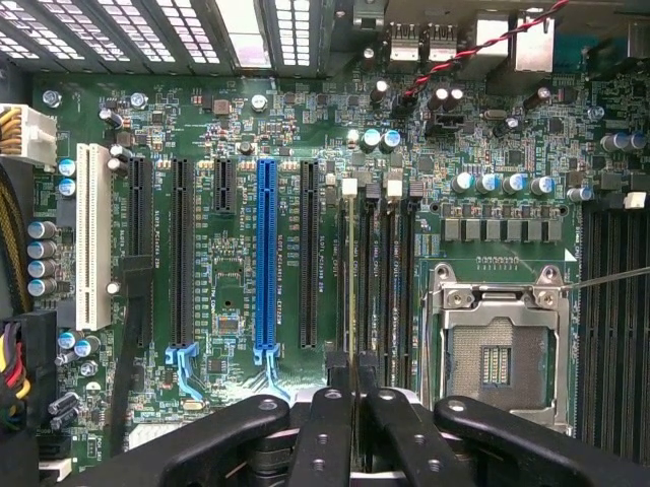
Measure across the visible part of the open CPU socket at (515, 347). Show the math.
Physical size ≈ 6.6 cm
Edge pixels: (442, 346), (568, 348)
Size in the image = √((568 - 442)² + (348 - 346)²) = 126 px
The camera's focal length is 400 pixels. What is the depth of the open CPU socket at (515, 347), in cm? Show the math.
Distance = focal length · physical size / size in the image = 400 · 6.6 / 126 = 21.0 cm
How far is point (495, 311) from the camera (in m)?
0.20
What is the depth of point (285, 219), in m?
0.20
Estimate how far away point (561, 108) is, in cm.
20.4
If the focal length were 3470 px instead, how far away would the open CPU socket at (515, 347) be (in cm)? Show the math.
Distance = focal length · physical size / size in the image = 3470 · 6.6 / 126 = 181.8 cm
